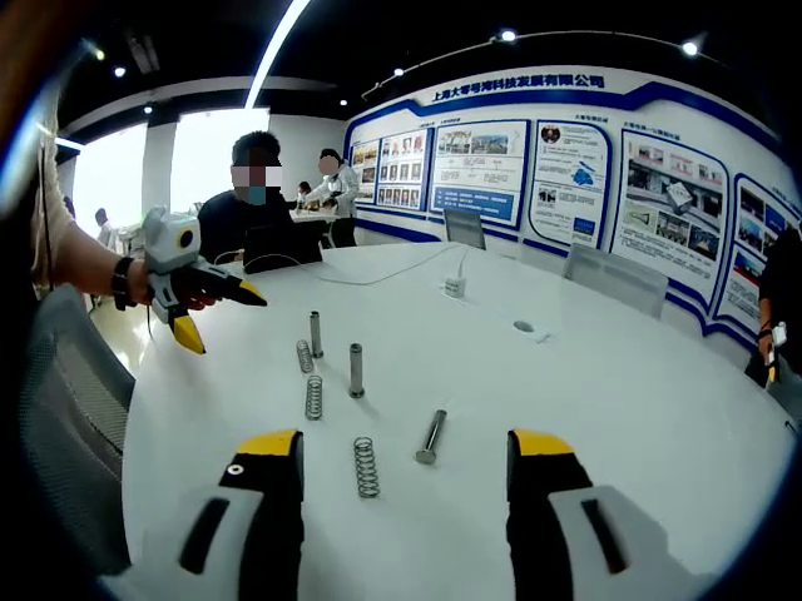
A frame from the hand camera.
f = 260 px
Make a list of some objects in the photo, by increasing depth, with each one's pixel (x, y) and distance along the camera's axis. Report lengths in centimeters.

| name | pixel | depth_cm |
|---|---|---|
| metal spring | [366, 475] | 17.3 |
| metal pin | [427, 456] | 18.6 |
| metal spring | [315, 391] | 24.8 |
| metal pin | [356, 390] | 25.4 |
| metal spring | [303, 352] | 30.3 |
| metal pin | [317, 351] | 30.9 |
| white power adapter | [454, 287] | 52.9 |
| black laptop | [267, 247] | 60.4 |
| gray mesh chair | [461, 227] | 202.5 |

